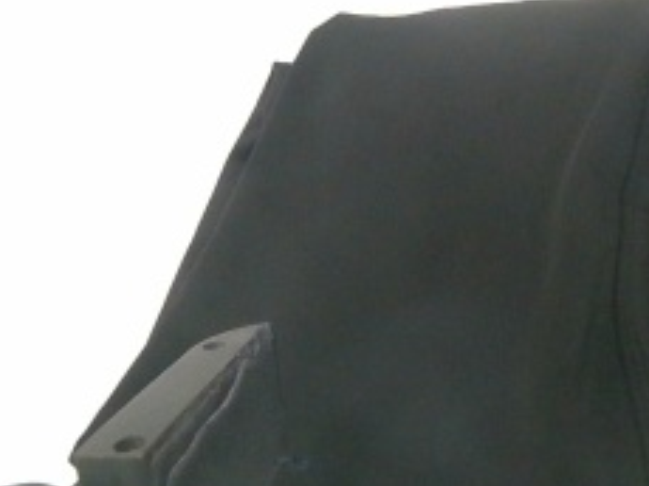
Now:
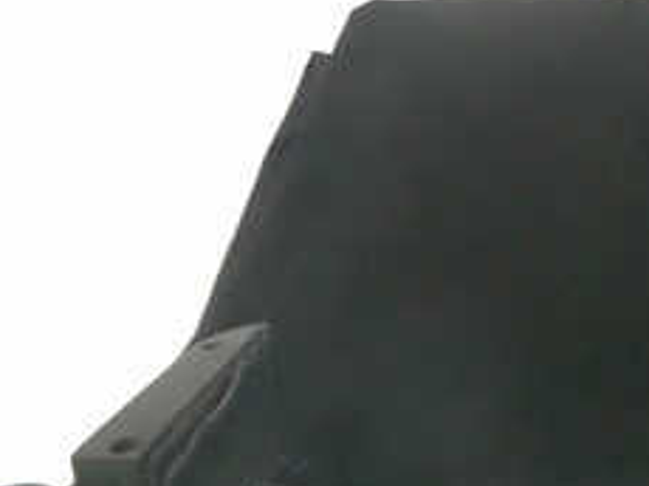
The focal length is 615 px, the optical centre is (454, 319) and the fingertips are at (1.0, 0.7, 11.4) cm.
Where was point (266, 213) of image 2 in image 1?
[228, 227]
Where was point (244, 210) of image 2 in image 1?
[206, 224]
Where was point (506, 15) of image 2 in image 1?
[468, 27]
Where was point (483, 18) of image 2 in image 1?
[446, 30]
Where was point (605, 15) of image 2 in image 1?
[564, 28]
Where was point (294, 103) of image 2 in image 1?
[255, 113]
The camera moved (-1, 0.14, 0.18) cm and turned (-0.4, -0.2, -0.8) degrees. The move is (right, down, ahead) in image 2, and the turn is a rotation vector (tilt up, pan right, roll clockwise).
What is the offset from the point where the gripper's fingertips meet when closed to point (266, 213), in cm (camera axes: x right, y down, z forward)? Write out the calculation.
In image 1: (228, 227)
Lens distortion: small
Without the rotation = (228, 227) rotated by (0.4, 0.2, 0.8) degrees = (232, 220)
Parallax in x = 232 - 266 = -34 px
Pixels from centre = 232 - 454 = -222 px
Depth = (focal length * move right - pixels from centre * move ahead) / parallax = (615 * (-1) - (-222) * 0.18) / (-34) = (-615 - (-39.96)) / (-34) = -575.04 / (-34) = 16.9 cm
Right of the camera = (x - centre x) * depth / focal length = (266 - 454) * 16.9 / 615 = -5.2 cm
Down from the camera = (y - centre y) * depth / focal length = (213 - 319) * 16.9 / 615 = -2.9 cm
From the fingertips = (right, down, depth) - fingertips = (-5.2, -2.9, 16.9) - (1.0, 0.7, 11.4) = (-6.2, -3.6, 5.5) cm
Would closing now pinch that exact spot? no
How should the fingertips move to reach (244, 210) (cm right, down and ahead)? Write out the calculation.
In image 1: (206, 224)
Lens distortion: small
Without the rotation = (206, 224) rotated by (0.4, 0.2, 0.8) degrees = (210, 216)
Parallax in x = 210 - 244 = -34 px
Pixels from centre = 210 - 454 = -244 px
Depth = (focal length * move right - pixels from centre * move ahead) / parallax = (615 * (-1) - (-244) * 0.18) / (-34) = (-615 - (-43.92)) / (-34) = -571.08 / (-34) = 16.8 cm
Right of the camera = (x - centre x) * depth / focal length = (244 - 454) * 16.8 / 615 = -5.7 cm
Down from the camera = (y - centre y) * depth / focal length = (210 - 319) * 16.8 / 615 = -3.0 cm
From the fingertips = (right, down, depth) - fingertips = (-5.7, -3.0, 16.8) - (1.0, 0.7, 11.4) = (-6.7, -3.7, 5.4) cm
Would closing now pinch that exact spot? no
